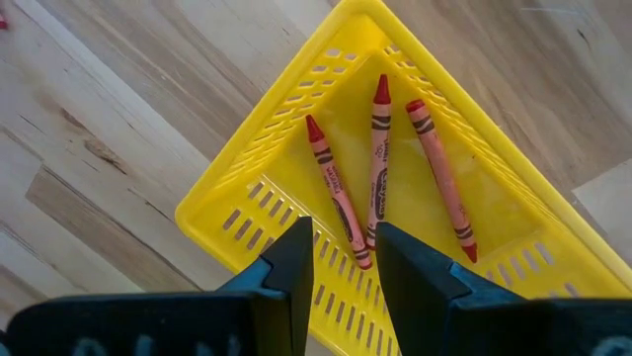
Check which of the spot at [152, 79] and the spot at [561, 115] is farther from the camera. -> spot at [152, 79]
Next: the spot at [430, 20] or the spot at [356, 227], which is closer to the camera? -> spot at [430, 20]
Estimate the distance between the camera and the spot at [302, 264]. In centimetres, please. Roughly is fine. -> 7
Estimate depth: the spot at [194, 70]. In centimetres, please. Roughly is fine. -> 16
